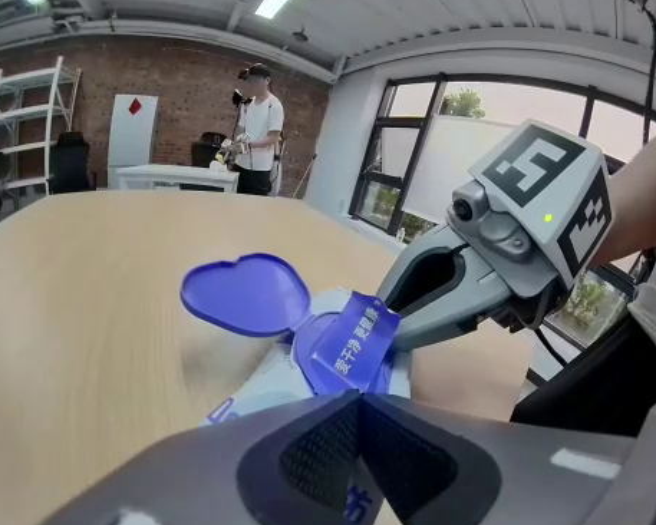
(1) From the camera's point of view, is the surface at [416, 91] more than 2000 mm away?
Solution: yes
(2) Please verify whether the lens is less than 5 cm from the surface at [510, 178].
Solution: no
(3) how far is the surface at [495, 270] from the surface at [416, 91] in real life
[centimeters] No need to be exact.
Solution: Roughly 366 cm.
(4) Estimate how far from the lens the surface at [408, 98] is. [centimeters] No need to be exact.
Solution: That's 267 cm.
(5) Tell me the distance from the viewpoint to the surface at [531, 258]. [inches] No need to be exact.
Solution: It's 4 in away.
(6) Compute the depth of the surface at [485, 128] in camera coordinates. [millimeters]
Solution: Maybe 1810 mm.
